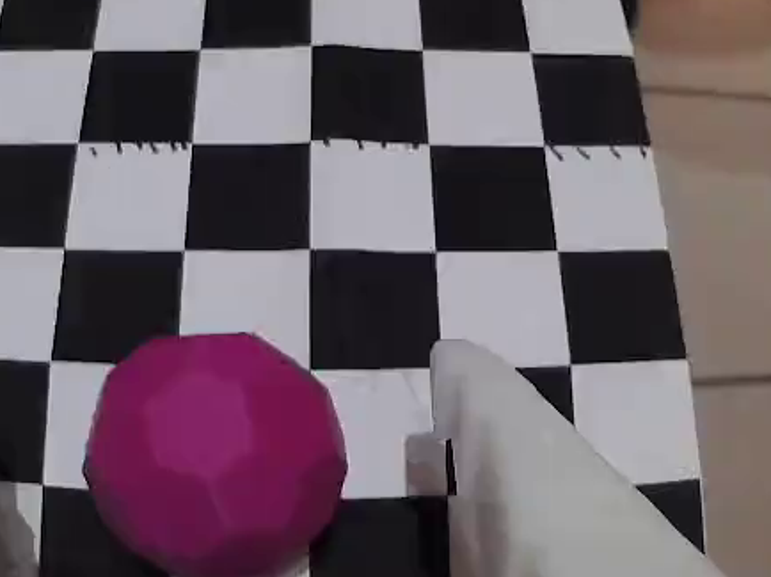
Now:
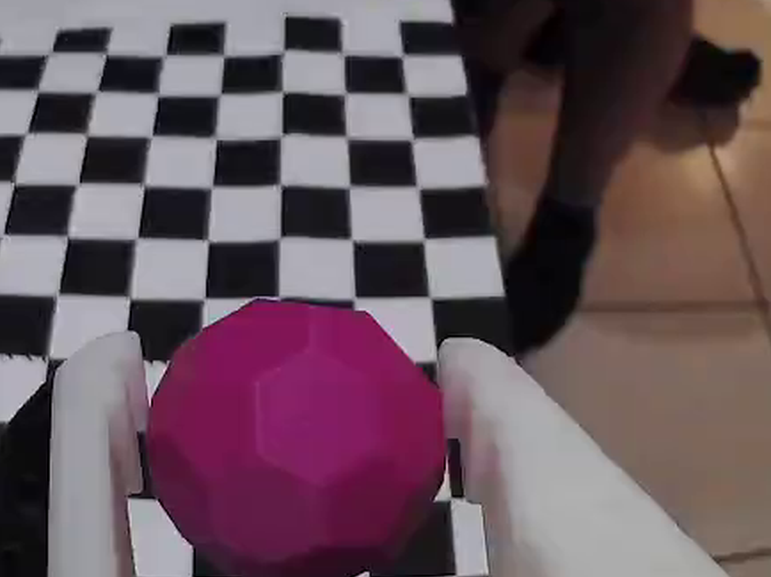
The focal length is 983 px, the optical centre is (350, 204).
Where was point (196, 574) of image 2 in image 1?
hidden
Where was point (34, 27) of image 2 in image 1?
out of view
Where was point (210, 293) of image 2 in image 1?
[209, 43]
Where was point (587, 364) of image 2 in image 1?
hidden
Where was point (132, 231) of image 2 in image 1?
out of view
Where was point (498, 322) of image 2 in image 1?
[626, 93]
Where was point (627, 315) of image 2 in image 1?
[669, 100]
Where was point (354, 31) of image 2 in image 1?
out of view
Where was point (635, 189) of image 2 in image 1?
out of view
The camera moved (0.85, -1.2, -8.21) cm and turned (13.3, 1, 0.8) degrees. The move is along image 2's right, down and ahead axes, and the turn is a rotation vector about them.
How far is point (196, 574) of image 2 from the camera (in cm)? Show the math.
Same point in image 1: hidden, so can't triangulate
Depth by eye ~ 20.5 cm
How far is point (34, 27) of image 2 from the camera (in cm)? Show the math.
Same point in image 1: out of view, so can't triangulate
Depth by eye ~ 32.7 cm
